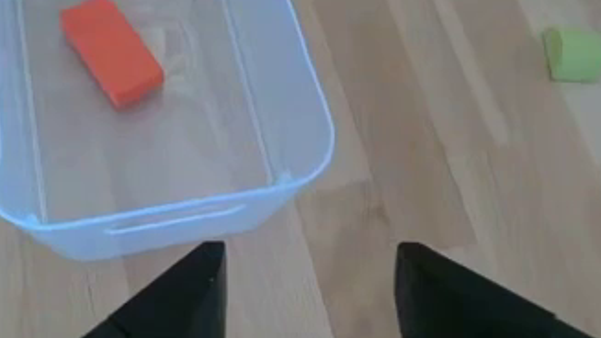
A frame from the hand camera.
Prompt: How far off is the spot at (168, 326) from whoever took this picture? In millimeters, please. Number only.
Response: 71

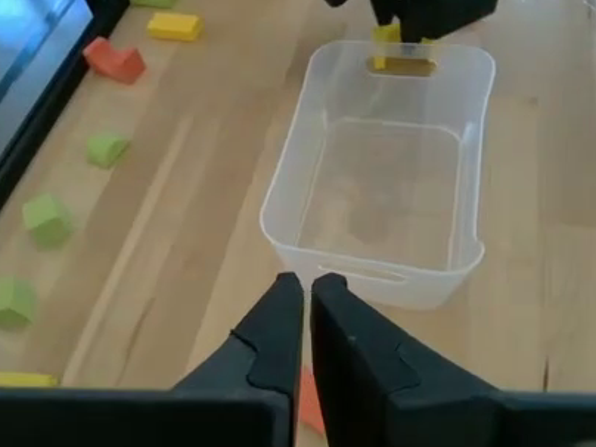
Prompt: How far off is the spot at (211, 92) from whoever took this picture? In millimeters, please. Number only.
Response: 506

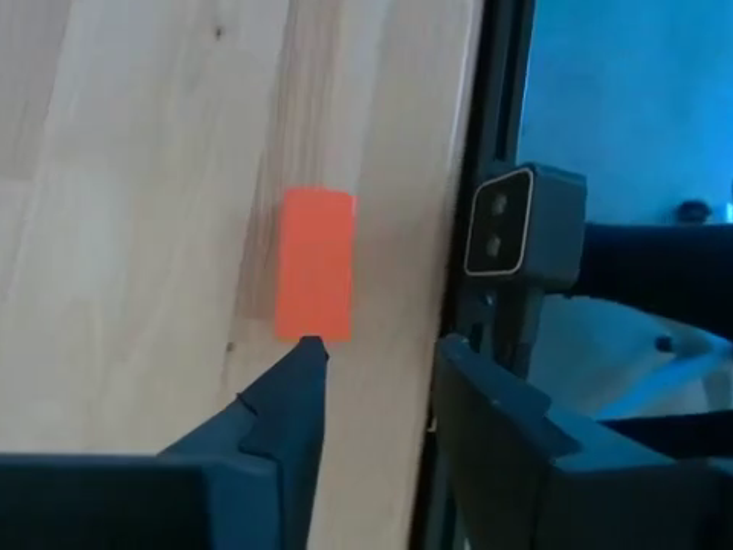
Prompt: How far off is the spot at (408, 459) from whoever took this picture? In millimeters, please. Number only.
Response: 241

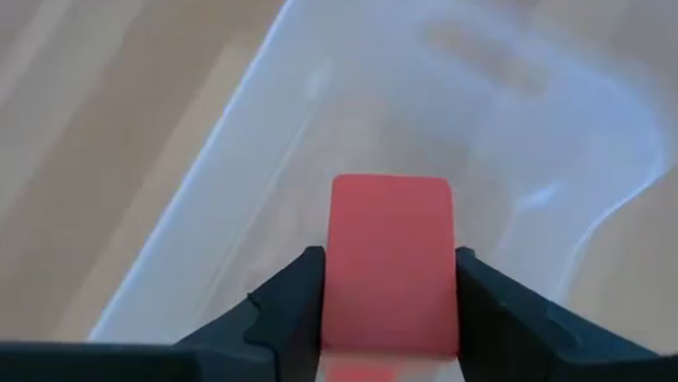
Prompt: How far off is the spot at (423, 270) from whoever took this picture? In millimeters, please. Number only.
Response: 93

